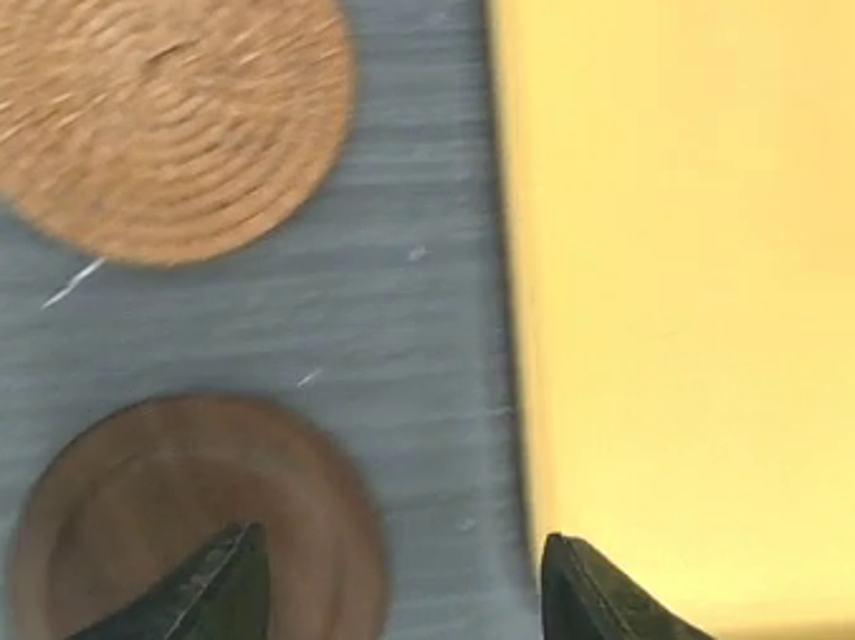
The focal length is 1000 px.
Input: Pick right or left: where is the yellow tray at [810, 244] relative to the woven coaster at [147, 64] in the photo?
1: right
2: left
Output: 1
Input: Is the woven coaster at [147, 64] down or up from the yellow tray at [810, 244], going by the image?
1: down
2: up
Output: 2
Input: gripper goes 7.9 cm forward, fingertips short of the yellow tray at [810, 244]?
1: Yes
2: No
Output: 1
